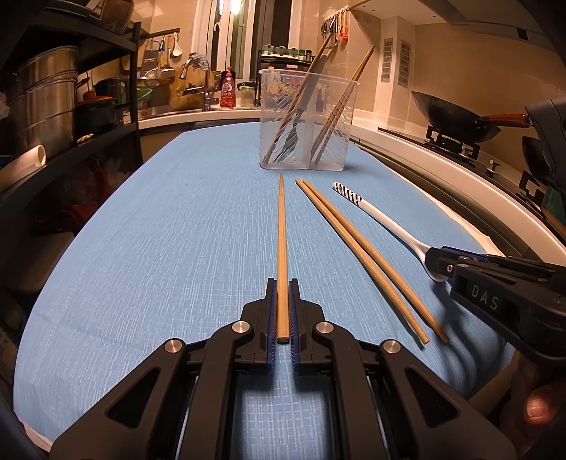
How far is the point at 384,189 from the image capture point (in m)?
0.295

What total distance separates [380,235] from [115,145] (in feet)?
3.490

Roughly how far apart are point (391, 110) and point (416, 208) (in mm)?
1018

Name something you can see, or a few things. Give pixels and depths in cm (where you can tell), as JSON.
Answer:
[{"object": "clear plastic utensil holder", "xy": [306, 120]}, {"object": "blue cloth", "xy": [177, 248], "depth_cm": 15.8}, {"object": "single wooden chopstick", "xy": [282, 248], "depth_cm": 16.5}, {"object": "spice rack", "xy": [287, 53], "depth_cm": 105.7}]

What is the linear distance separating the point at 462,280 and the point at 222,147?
46.3 centimetres

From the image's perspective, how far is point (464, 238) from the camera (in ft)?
0.643

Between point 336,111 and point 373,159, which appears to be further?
point 373,159

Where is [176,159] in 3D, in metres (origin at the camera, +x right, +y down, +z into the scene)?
(-0.204, -0.135, 0.362)

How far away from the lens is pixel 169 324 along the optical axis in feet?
0.338

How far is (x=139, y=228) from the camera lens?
6.89 inches

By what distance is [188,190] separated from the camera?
246mm

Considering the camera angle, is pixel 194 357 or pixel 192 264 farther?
pixel 192 264

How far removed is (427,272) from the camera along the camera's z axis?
14.7 centimetres

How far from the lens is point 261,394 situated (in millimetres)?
78

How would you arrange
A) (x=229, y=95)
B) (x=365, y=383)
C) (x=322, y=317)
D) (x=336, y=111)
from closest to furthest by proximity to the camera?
(x=365, y=383), (x=322, y=317), (x=336, y=111), (x=229, y=95)

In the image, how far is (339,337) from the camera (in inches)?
2.87

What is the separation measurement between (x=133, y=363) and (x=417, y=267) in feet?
0.688

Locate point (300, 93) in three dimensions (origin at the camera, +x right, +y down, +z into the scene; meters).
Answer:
(0.025, -0.196, 0.269)
